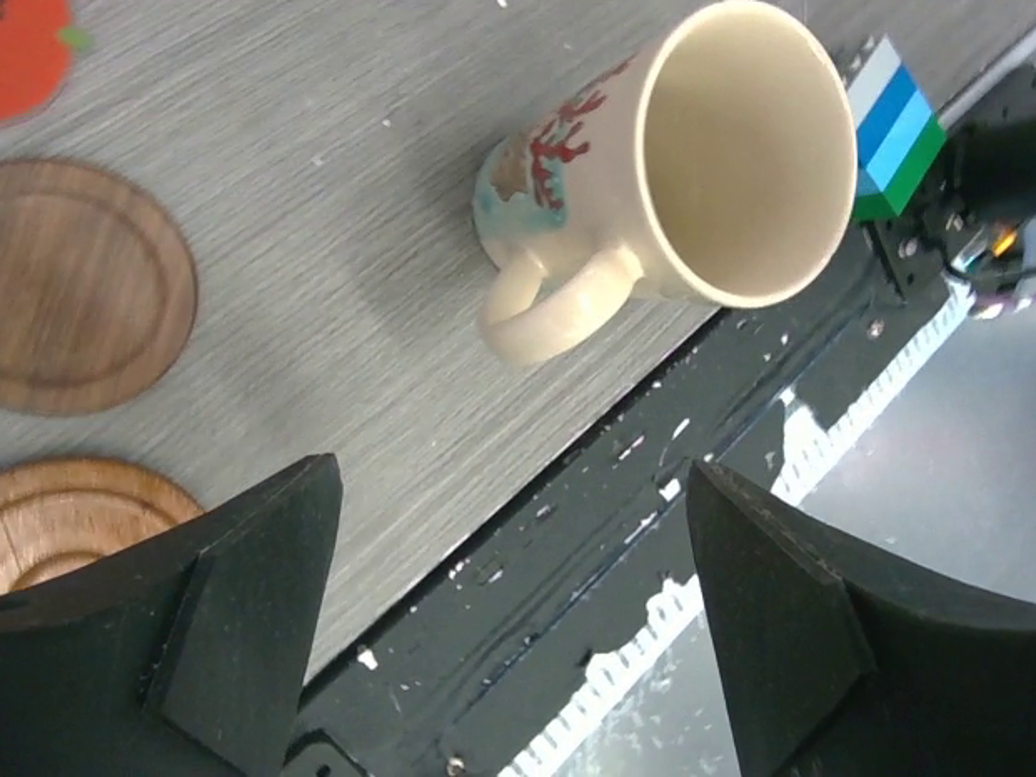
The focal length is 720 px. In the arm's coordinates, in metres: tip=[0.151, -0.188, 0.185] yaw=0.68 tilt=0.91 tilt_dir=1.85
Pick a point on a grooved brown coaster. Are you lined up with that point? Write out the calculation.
Grooved brown coaster: pixel (44, 269)
Going straight down, the gripper lands at: (327, 397)
Gap right in the picture ≈ -0.099 m
Gap up in the picture ≈ 0.049 m
Picture right, in the arm's axes = (cos(yaw), sin(yaw)) = (cos(0.68), sin(0.68)) = (0.778, 0.629)
Picture up, in the arm's axes = (-sin(yaw), cos(yaw)) = (-0.629, 0.778)
Move = gap right × picture right + gap up × picture up = -0.099 × (0.778, 0.629) + 0.049 × (-0.629, 0.778) = (-0.108, -0.024) m
Goal = tip + move = (0.151, -0.188) + (-0.108, -0.024) = (0.043, -0.212) m
Distance to move = √((-0.108)² + (-0.024)²) = 0.111 m
Lined up (within 0.02 m)? 0.111 ≥ 0.02, so no
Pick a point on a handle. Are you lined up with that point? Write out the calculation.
Handle: pixel (531, 330)
Going straight down, the gripper lands at: (327, 397)
Gap right in the picture ≈ 0.035 m
Gap up in the picture ≈ 0.028 m
Picture right, in the arm's axes = (cos(yaw), sin(yaw)) = (cos(0.68), sin(0.68)) = (0.778, 0.629)
Picture up, in the arm's axes = (-sin(yaw), cos(yaw)) = (-0.629, 0.778)
Move = gap right × picture right + gap up × picture up = 0.035 × (0.778, 0.629) + 0.028 × (-0.629, 0.778) = (0.010, 0.044) m
Goal = tip + move = (0.151, -0.188) + (0.010, 0.044) = (0.161, -0.144) m
Distance to move = √(0.010² + 0.044²) = 0.045 m
Lined up (within 0.02 m)? 0.045 ≥ 0.02, so no
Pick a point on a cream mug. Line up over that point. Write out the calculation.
Cream mug: pixel (644, 225)
Going straight down, the gripper lands at: (327, 397)
Gap right in the picture ≈ 0.061 m
Gap up in the picture ≈ 0.058 m
Picture right, in the arm's axes = (cos(yaw), sin(yaw)) = (cos(0.68), sin(0.68)) = (0.778, 0.629)
Picture up, in the arm's axes = (-sin(yaw), cos(yaw)) = (-0.629, 0.778)
Move = gap right × picture right + gap up × picture up = 0.061 × (0.778, 0.629) + 0.058 × (-0.629, 0.778) = (0.011, 0.083) m
Goal = tip + move = (0.151, -0.188) + (0.011, 0.083) = (0.162, -0.105) m
Distance to move = √(0.011² + 0.083²) = 0.084 m
Lined up to begin with (within 0.02 m)? 0.084 ≥ 0.02, so no
